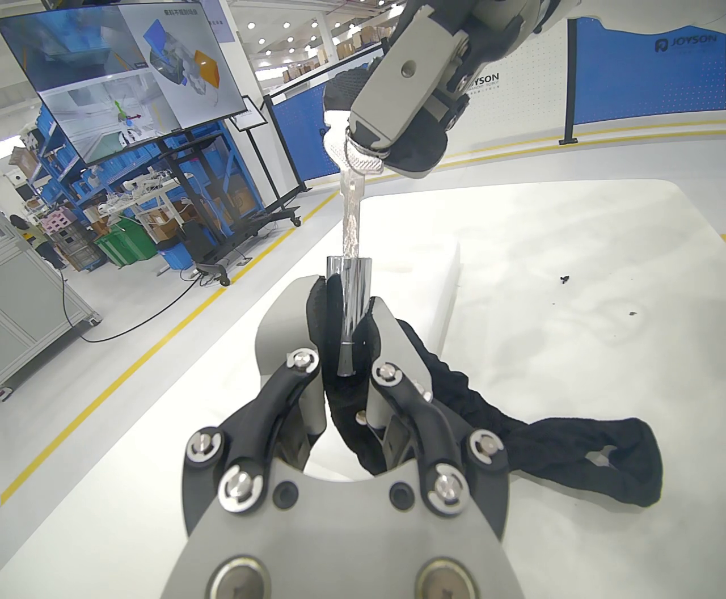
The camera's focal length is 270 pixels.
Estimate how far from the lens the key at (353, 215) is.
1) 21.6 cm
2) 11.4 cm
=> 2
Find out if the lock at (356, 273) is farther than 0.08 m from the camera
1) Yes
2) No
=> 1
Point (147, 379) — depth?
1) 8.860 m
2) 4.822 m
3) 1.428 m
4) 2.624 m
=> 3
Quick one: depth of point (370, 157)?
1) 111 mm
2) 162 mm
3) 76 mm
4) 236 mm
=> 1
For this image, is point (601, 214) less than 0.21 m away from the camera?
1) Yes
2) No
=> 2
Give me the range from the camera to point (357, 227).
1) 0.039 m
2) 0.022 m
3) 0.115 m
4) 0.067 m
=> 3
